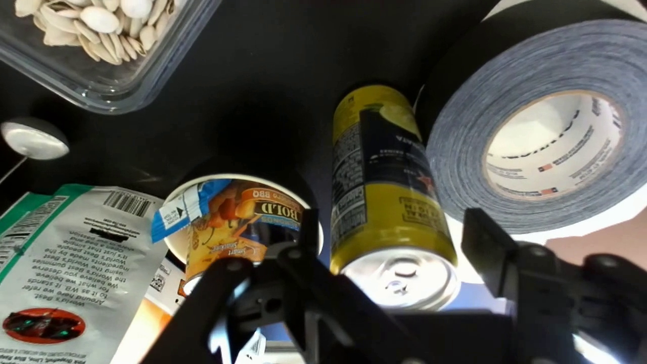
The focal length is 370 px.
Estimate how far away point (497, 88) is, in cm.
20.6
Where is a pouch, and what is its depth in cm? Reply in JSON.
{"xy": [65, 283], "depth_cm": 24.6}
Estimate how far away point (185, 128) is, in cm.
28.2
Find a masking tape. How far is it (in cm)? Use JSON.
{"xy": [465, 152], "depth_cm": 23.5}
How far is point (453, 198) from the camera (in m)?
0.260
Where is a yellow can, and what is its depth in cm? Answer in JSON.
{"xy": [394, 201], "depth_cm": 15.9}
